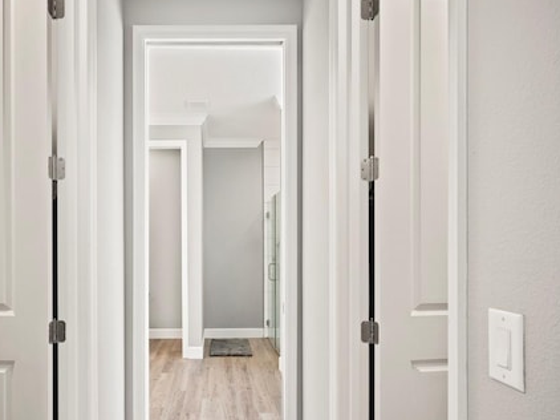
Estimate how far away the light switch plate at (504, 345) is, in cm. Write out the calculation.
Edge pixels: (505, 310), (507, 386)
Physical size ≈ 12.2 cm
Apparent size = √((507 − 505)² + (386 − 310)²) = 76 px
Focal length ≈ 570 px
Depth = focal length × physical size ÷ apparent size = 570 × 12.2 ÷ 76 = 91.5 cm
